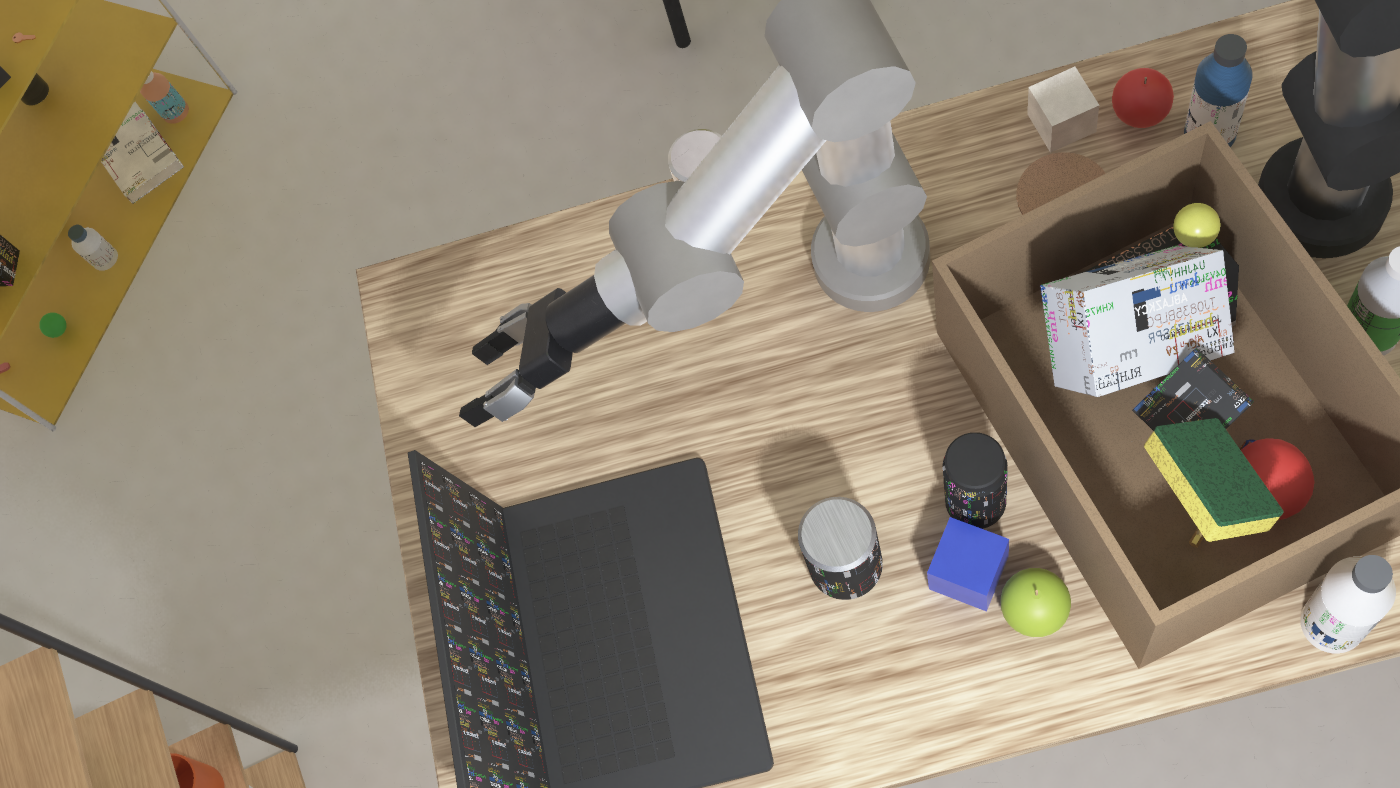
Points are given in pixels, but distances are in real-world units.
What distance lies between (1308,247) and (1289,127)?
6.14 inches

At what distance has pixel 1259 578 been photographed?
140.6 cm

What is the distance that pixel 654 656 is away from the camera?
1.605 m

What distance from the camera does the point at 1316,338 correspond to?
1533 millimetres

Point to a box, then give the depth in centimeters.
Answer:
(1137, 319), 148.0 centimeters

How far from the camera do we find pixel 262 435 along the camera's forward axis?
2.814 metres

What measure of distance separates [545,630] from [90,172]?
5.206ft

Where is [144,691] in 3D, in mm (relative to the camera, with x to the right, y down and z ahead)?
(-733, 393, 2137)

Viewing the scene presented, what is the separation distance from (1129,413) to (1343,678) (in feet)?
3.230

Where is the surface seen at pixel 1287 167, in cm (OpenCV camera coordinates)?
(60.5, -23.3, 166.6)

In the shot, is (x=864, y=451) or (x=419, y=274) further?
(x=419, y=274)

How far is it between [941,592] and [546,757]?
1.377 ft

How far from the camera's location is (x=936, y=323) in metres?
1.675

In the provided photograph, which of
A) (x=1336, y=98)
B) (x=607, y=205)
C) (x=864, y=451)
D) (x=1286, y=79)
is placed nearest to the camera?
(x=1336, y=98)

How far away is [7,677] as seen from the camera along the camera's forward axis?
1.912 metres

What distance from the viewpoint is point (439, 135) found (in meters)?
2.988

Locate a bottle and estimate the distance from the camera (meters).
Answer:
(1348, 603), 1.394 meters

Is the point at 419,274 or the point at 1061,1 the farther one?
the point at 1061,1

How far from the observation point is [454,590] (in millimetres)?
1497
